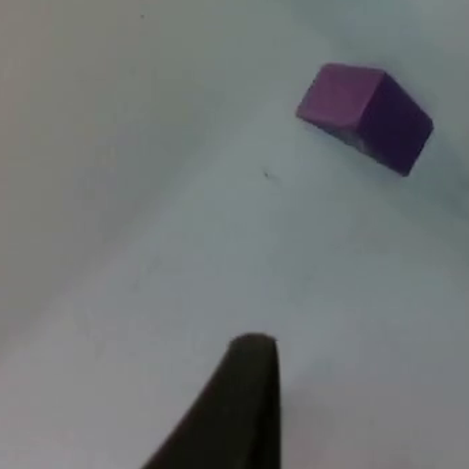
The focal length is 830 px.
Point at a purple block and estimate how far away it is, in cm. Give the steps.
Pixel: (356, 103)
Endpoints: (314, 79), (425, 141)
Size in the image = sqrt((425 - 314)^2 + (141 - 79)^2) = 127 px
Real size: about 5.9 cm
Depth = focal length * real size / size in the image = 830 * 5.9 / 127 = 38.6 cm
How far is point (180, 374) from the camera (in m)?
0.355
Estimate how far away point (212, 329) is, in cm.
36.0
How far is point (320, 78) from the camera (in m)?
0.388
